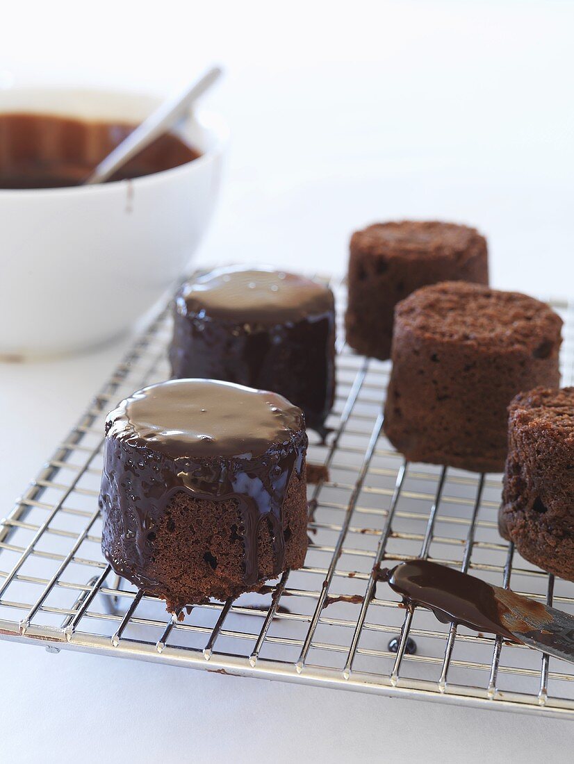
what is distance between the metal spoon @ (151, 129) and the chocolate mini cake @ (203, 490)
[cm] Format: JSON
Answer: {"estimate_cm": 25.3}
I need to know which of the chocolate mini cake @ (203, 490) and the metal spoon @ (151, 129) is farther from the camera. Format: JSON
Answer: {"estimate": "metal spoon"}
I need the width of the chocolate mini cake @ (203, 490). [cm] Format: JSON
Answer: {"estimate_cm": 6.8}
